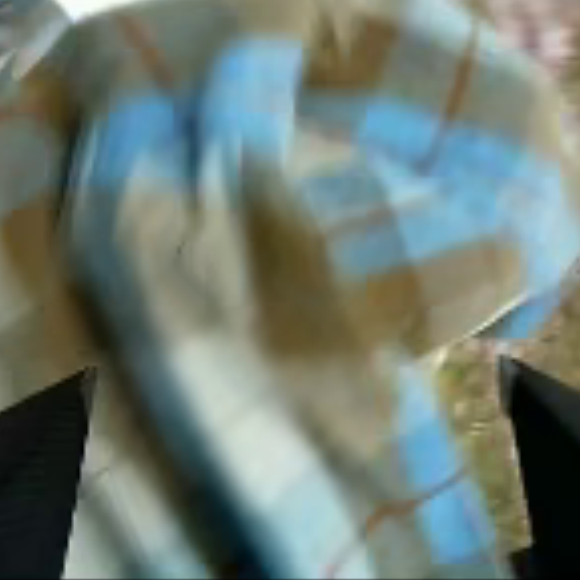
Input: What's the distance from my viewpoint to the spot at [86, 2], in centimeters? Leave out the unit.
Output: 36.8
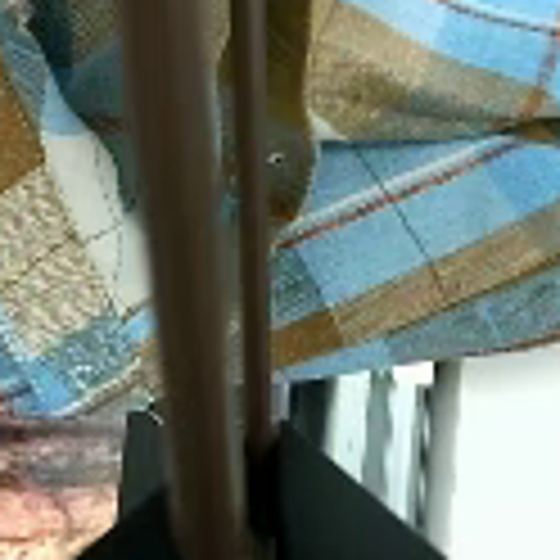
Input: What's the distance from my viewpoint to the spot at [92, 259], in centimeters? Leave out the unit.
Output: 24.8
